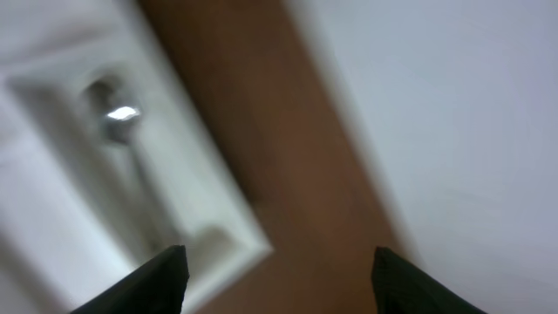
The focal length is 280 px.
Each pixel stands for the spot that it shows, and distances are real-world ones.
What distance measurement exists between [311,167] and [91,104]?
0.877 ft

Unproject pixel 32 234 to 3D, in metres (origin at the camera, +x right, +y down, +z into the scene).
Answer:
(-0.221, 0.071, 0.254)

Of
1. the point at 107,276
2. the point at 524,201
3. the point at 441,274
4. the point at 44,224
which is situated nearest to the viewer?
the point at 44,224

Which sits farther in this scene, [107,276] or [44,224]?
[107,276]

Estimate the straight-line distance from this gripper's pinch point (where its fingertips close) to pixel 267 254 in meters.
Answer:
0.284

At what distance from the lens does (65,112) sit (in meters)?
0.259

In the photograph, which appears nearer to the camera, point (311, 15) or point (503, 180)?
point (503, 180)

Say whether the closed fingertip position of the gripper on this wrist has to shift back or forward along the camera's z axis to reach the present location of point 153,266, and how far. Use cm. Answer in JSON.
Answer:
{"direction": "back", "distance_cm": 1.9}

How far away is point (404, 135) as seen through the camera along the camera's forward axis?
0.397 meters

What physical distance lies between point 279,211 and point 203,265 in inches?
4.59

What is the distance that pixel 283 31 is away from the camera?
37.5cm

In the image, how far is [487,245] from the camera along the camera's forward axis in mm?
382

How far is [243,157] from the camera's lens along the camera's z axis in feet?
1.144

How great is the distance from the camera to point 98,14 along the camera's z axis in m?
0.276

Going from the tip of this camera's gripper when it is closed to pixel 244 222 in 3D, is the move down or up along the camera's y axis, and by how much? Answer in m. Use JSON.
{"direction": "down", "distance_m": 0.035}

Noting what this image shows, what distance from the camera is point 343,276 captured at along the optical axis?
1.382 feet

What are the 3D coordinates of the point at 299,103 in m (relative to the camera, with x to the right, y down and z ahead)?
(0.031, -0.072, 0.386)

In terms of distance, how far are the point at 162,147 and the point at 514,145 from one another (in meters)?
0.368

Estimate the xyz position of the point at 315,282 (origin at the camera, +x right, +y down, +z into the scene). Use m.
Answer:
(0.055, 0.178, 0.398)

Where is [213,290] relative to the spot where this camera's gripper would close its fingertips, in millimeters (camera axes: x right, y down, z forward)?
(-63, 100, 187)

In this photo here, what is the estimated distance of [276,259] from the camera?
0.370 m

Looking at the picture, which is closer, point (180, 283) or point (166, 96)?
point (180, 283)

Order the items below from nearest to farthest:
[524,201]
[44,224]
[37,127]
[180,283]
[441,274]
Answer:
[180,283] < [37,127] < [44,224] < [524,201] < [441,274]

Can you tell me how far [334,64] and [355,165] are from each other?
0.154 meters

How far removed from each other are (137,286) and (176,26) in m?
0.312

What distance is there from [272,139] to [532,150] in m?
0.276

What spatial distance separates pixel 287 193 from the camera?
0.377 metres
